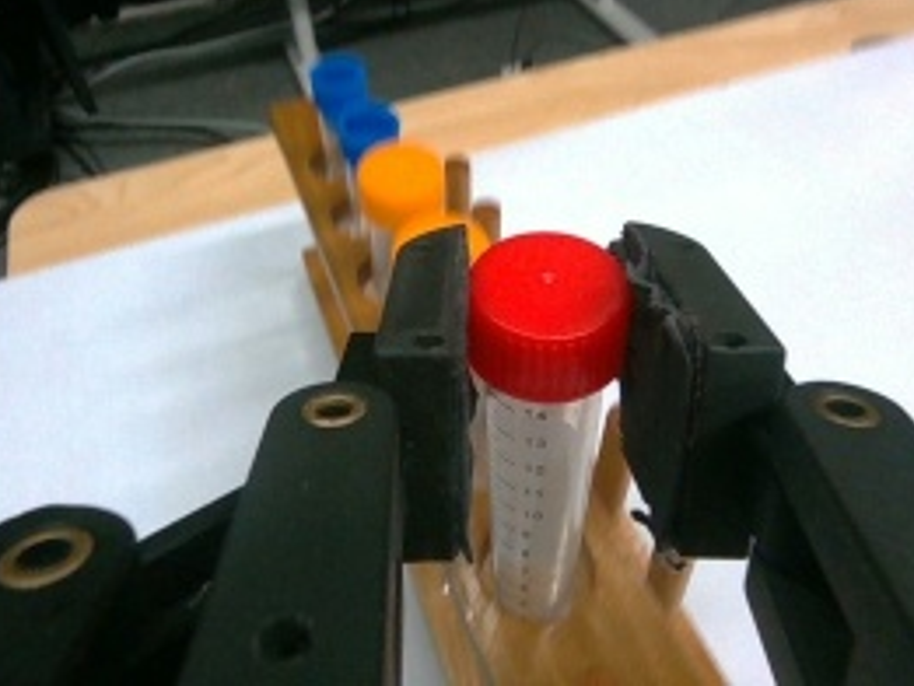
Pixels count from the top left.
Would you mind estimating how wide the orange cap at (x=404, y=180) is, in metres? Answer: 0.020 m.
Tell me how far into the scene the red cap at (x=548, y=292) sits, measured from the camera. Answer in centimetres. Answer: 8.8 cm.
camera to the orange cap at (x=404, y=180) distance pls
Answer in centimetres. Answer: 17.8 cm.
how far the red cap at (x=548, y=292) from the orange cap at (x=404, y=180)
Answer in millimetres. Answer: 97 mm.
